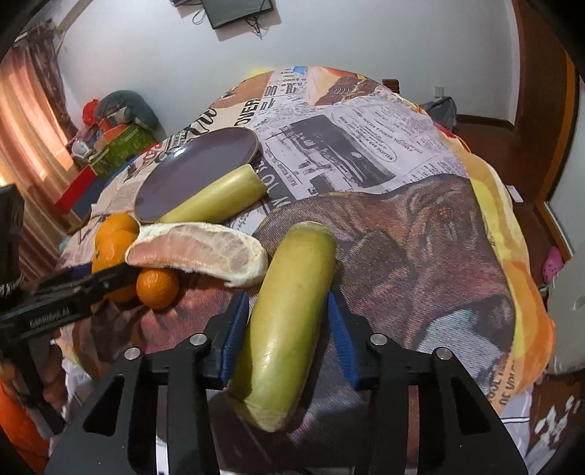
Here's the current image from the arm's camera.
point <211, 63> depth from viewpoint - 1085 millimetres
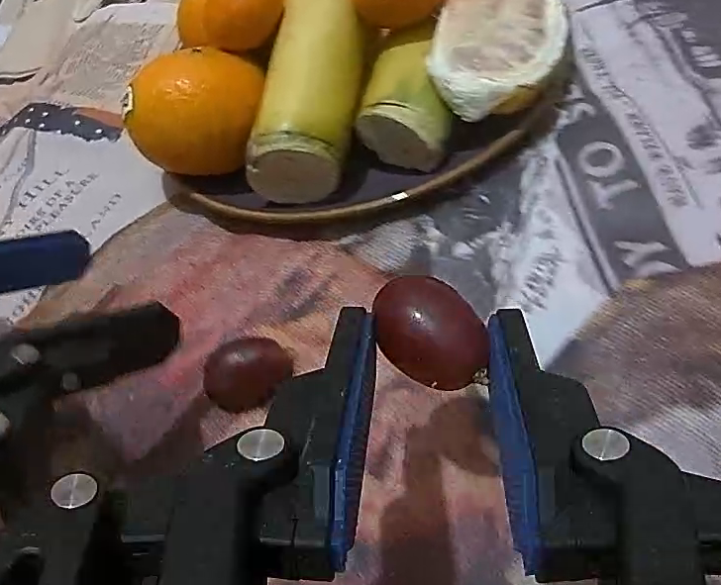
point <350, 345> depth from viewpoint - 109 millimetres
